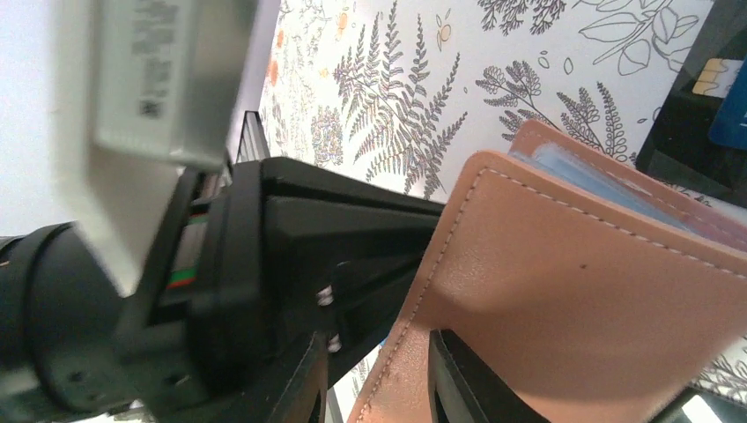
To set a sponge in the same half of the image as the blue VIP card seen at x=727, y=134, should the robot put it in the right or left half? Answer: right
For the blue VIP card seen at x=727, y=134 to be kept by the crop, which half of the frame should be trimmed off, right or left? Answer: left
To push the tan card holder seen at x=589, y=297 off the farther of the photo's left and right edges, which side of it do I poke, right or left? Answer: right
